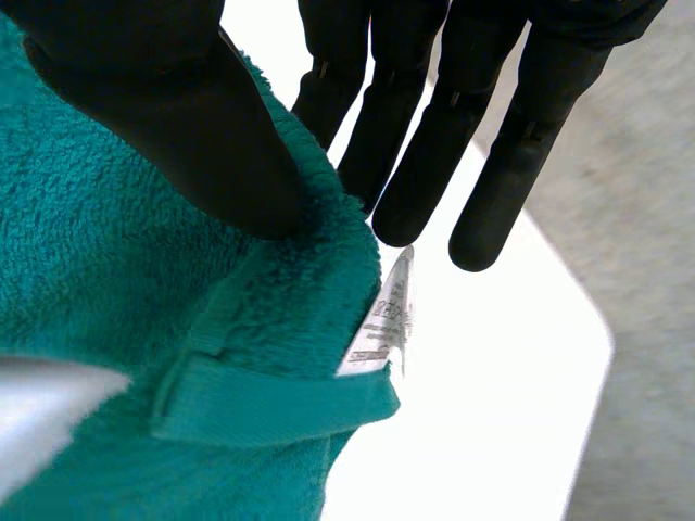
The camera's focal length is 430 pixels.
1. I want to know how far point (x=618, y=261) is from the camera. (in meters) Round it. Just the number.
0.62
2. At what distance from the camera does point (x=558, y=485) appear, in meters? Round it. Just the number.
0.42
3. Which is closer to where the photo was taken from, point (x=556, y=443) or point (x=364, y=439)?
point (x=364, y=439)
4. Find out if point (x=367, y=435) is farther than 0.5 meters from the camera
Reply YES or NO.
NO.
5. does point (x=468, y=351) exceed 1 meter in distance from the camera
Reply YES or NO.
NO.
